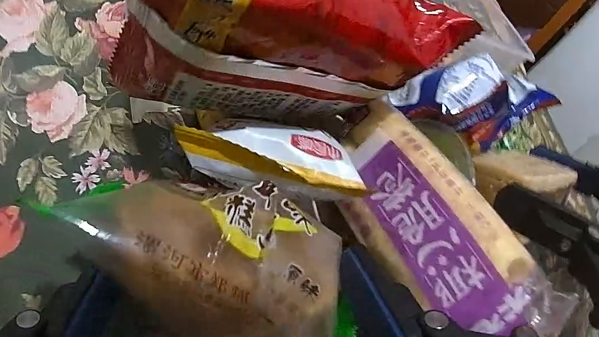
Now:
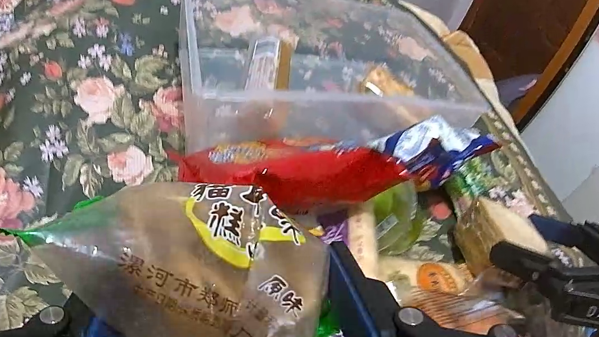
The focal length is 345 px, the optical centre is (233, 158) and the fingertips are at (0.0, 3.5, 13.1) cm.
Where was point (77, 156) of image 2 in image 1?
out of view
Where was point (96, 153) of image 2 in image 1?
[12, 95]
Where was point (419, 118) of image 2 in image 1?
[460, 55]
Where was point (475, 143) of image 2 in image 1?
[532, 96]
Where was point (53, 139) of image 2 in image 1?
out of view
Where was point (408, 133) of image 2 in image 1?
[452, 72]
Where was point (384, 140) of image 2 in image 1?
[418, 81]
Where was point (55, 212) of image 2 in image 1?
out of view
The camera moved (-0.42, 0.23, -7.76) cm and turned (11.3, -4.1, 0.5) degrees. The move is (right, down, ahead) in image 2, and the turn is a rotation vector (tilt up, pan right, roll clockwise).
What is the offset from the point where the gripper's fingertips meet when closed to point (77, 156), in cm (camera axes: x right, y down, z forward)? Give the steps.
Same point in image 1: out of view, so can't triangulate
Estimated depth ≈ 23.5 cm
Right of the camera ≈ -11.5 cm
Down from the camera ≈ -0.2 cm
Offset = (right, down, depth) - fingertips = (-11.5, -0.2, 23.5) - (0.0, 3.5, 13.1) = (-11.5, -3.7, 10.4) cm
Between the fingers? no
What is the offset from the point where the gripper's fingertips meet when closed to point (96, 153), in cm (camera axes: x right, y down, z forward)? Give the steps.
Same point in image 1: (12, 95)
Lens distortion: too large to triangulate
Estimated depth ≈ 24.2 cm
Right of the camera ≈ -10.2 cm
Down from the camera ≈ -0.4 cm
Offset = (right, down, depth) - fingertips = (-10.2, -0.4, 24.2) - (0.0, 3.5, 13.1) = (-10.2, -3.9, 11.1) cm
Between the fingers? no
